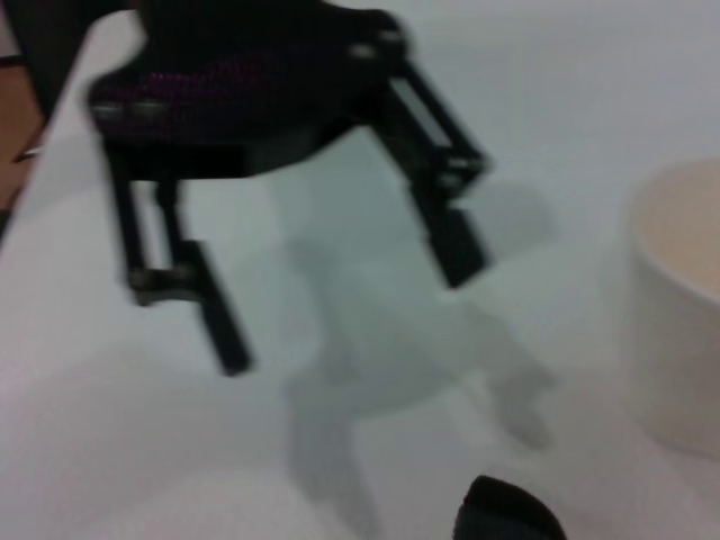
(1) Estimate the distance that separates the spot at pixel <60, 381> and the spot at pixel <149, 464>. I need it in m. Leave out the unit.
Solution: 0.061
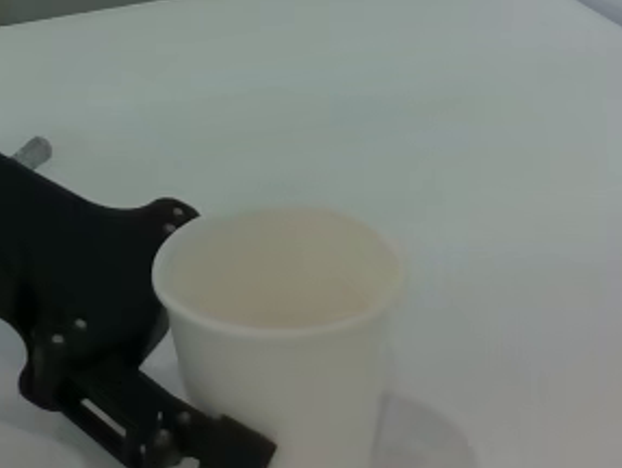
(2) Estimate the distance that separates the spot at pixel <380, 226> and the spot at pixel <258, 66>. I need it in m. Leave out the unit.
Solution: 0.175
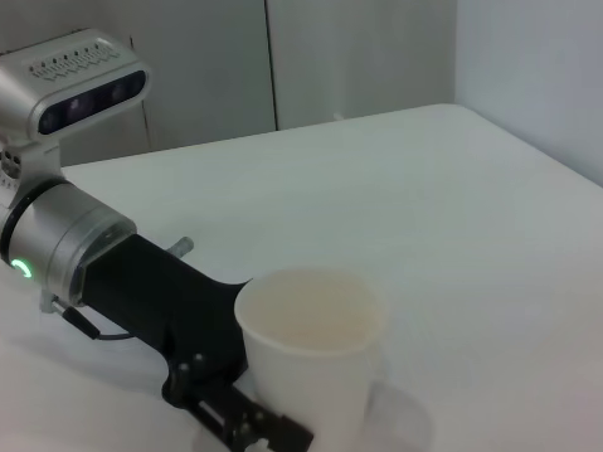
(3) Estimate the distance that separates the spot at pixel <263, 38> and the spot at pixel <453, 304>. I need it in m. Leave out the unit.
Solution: 1.493
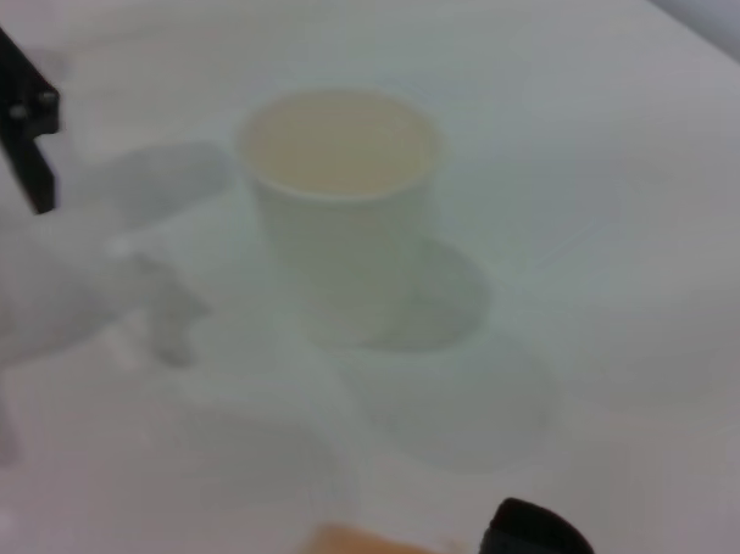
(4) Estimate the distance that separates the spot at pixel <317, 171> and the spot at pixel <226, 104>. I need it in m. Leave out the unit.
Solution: 0.187
